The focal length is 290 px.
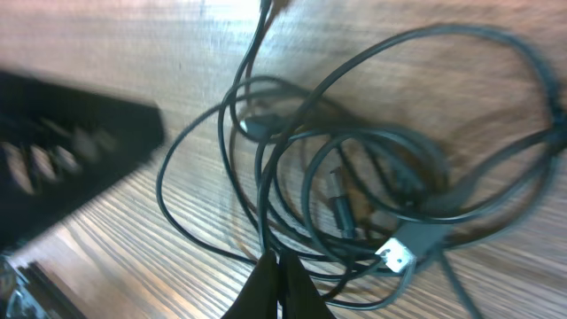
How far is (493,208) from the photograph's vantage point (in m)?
0.118

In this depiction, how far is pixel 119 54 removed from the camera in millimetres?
245

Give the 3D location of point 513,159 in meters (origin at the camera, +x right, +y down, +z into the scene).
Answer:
(0.093, 0.001, 0.114)

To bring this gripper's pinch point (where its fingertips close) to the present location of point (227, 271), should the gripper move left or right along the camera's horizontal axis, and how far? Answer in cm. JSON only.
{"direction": "left", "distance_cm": 3.9}

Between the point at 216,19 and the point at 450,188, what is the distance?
0.166 meters

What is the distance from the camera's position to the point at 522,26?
0.107 metres

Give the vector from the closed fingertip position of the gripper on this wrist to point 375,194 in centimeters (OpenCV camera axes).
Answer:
(4.7, -1.7, 4.8)

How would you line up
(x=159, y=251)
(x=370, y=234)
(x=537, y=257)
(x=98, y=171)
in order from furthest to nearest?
1. (x=159, y=251)
2. (x=370, y=234)
3. (x=537, y=257)
4. (x=98, y=171)

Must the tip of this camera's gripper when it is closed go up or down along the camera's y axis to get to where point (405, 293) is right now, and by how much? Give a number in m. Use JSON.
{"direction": "down", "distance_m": 0.033}

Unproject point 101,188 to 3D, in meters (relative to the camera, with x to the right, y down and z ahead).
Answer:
(-0.049, 0.008, 0.078)

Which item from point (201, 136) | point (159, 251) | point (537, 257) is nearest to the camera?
point (537, 257)

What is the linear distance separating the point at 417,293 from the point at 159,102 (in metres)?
0.214

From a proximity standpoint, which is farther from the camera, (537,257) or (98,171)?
(537,257)

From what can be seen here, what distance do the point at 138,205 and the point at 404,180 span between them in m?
0.227

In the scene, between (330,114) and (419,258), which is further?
(330,114)

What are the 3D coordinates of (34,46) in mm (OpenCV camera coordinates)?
(-288, -131, 333)

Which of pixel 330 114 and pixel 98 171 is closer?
pixel 98 171

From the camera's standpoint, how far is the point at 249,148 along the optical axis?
184 mm

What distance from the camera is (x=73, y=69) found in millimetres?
291

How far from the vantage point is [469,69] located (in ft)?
0.385

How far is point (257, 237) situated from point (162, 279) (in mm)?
125

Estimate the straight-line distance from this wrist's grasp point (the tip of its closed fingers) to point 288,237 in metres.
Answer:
0.080

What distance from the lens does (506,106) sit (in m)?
0.113

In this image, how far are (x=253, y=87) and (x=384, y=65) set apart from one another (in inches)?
3.03

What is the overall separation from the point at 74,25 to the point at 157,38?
0.130 m

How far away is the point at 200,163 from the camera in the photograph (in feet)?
0.685

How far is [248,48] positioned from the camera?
0.174 meters
